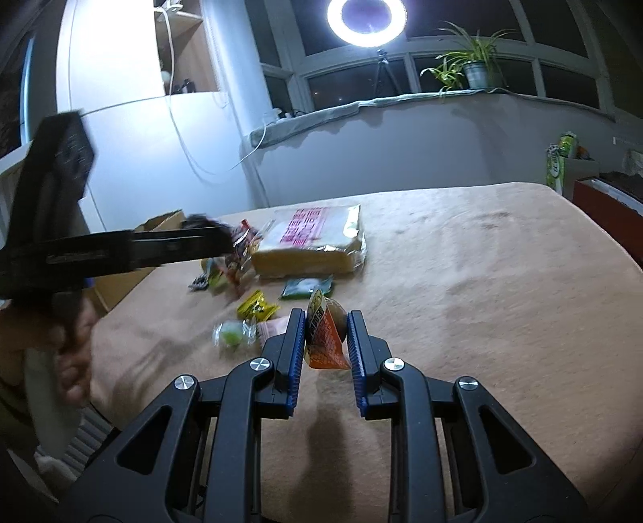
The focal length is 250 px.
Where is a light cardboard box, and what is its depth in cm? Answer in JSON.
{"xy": [110, 289], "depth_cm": 27.8}
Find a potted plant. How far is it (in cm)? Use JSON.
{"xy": [474, 69], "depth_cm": 49.8}
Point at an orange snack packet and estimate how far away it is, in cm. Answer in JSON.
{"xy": [322, 353], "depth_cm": 10.1}
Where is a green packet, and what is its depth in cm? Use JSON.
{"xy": [297, 289], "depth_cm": 21.4}
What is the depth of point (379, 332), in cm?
15.4
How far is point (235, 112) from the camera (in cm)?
80.3
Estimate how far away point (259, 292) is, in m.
0.220
